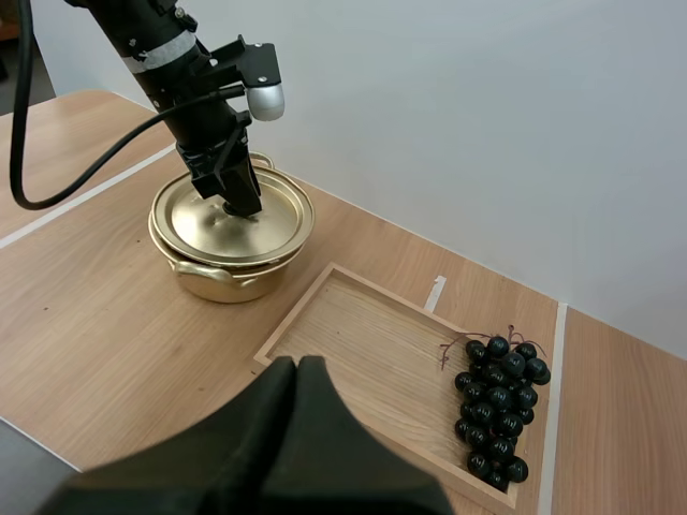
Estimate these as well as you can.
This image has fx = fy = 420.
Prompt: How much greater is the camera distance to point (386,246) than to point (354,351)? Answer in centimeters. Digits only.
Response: 14.0

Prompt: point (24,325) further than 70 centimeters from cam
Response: No.

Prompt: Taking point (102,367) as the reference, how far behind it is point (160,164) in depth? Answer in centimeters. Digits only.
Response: 22.1

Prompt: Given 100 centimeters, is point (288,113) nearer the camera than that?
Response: Yes.

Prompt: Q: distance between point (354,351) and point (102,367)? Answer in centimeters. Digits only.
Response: 24.0

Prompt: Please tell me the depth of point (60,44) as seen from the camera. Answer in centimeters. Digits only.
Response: 69.2

